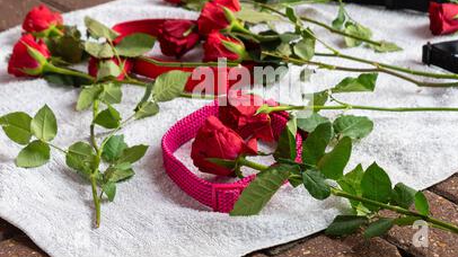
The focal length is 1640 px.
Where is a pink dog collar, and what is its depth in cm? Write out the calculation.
Pixel: (191, 179)
Edges: (164, 156), (299, 156)
Span in pixels = 299 − 164 = 135 px
True span ≈ 12.1 cm
Depth = focal length × true span ÷ span in pixels = 1640 × 12.1 ÷ 135 = 147.0 cm
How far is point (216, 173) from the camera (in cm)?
145.7
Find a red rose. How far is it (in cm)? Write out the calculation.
Pixel: (218, 147)
Edges: (192, 149), (255, 144)
Span in pixels = √((255 − 192)² + (149 − 144)²) = 63 px
True span ≈ 5.5 cm
Depth = focal length × true span ÷ span in pixels = 1640 × 5.5 ÷ 63 = 143.2 cm
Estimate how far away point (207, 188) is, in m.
1.443
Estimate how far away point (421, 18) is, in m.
1.826
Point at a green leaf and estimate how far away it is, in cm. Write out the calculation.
Pixel: (262, 189)
Edges: (230, 214), (290, 165)
Span in pixels = √((290 − 230)² + (214 − 165)²) = 77 px
True span ≈ 6.6 cm
Depth = focal length × true span ÷ span in pixels = 1640 × 6.6 ÷ 77 = 140.6 cm
